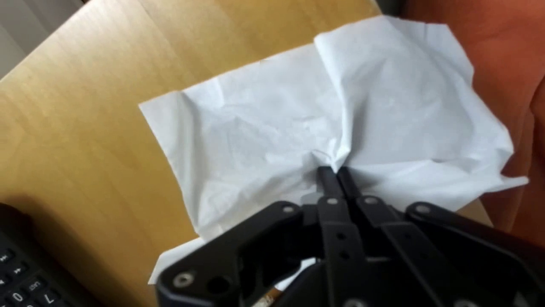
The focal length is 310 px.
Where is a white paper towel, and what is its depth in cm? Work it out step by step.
Pixel: (362, 101)
Opposite edges: (184, 200), (472, 90)
Size in the image = √((472 - 184)² + (200 - 90)²) = 308 px
True size ≈ 15.3 cm
Distance from the camera = focal length × true size / size in the image = 310 × 15.3 / 308 = 15.4 cm
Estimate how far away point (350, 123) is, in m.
0.149
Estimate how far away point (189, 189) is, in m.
0.167
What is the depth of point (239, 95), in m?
0.158
